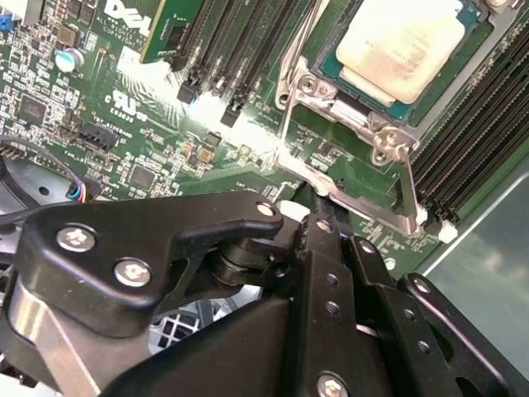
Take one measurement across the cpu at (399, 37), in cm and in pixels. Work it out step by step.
Actual size ~ 4.3 cm
Edges: (357, 10), (442, 66)
Size in the image = sqrt((442 - 357)**2 + (66 - 10)**2) = 102 px
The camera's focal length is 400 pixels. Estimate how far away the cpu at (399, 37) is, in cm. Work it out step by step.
Distance from the camera = focal length * actual size / size in the image = 400 * 4.3 / 102 = 16.9 cm
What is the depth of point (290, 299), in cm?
8.9
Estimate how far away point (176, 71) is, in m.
0.171
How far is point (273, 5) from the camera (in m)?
0.161
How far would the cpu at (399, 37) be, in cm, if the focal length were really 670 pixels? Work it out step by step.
Distance from the camera = focal length * actual size / size in the image = 670 * 4.3 / 102 = 28.2 cm
